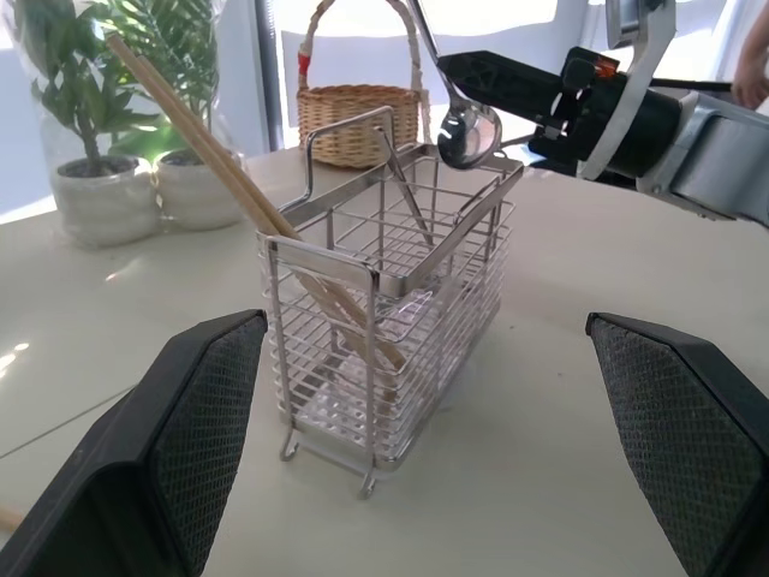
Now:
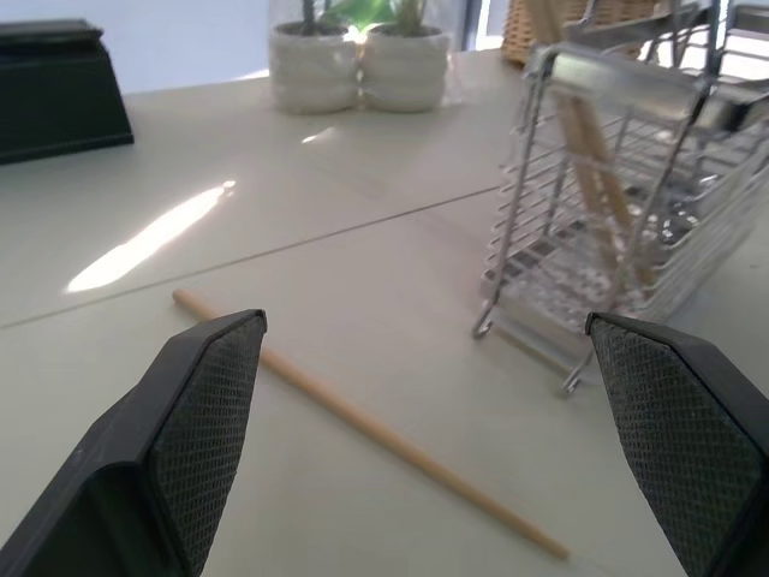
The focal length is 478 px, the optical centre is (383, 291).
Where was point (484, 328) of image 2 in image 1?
[292, 450]
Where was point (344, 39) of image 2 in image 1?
[135, 172]
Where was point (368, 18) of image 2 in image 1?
[158, 147]
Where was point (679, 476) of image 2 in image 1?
on the gripper
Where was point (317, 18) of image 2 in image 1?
[104, 153]
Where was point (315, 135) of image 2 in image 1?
[117, 271]
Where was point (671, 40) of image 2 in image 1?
[393, 180]
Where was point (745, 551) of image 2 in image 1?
on the gripper
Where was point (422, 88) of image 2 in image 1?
[222, 206]
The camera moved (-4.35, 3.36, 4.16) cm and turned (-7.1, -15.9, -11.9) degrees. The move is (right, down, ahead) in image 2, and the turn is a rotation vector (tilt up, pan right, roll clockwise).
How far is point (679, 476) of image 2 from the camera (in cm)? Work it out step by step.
Match in image 1: it moves with the camera, so can't triangulate
Depth ≈ 7.2 cm
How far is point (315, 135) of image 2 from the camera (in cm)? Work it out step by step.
Match in image 1: (117, 271)
Lens distortion: small
With the camera's turn undone = (117, 271) rotated by (7.1, 15.9, 11.9) degrees = (282, 179)
Shift in y = 179 - 135 = 44 px
Pixels from centre = 179 - 291 = -112 px
Depth = (focal length × move down - pixels from centre × move ahead) / shift = (478 × 3.36 - (-112) × 4.16) / 44 = (1606.08 - (-465.92)) / 44 = 2072 / 44 = 47.1 cm
